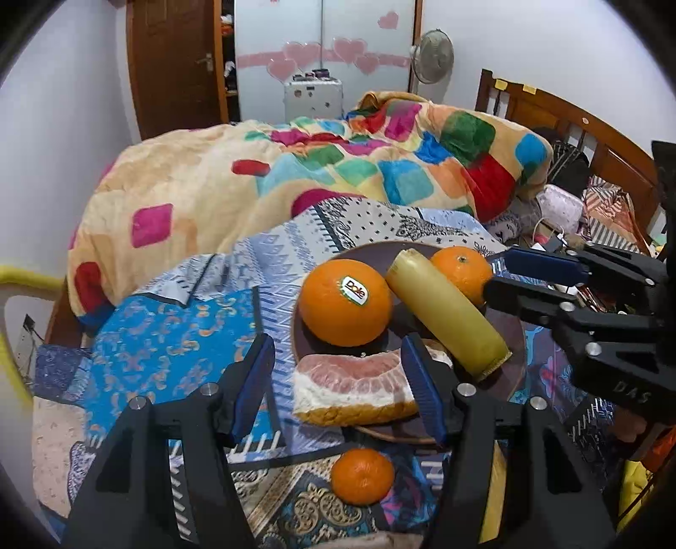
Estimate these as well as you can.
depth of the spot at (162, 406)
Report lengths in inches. 2.4 in.
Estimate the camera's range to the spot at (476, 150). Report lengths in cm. 53.9 cm.
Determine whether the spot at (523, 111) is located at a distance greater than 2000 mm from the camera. No.
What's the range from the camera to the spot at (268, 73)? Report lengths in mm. 1371 mm.
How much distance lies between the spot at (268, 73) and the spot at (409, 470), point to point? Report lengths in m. 2.030 m.
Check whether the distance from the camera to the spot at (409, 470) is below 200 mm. Yes.
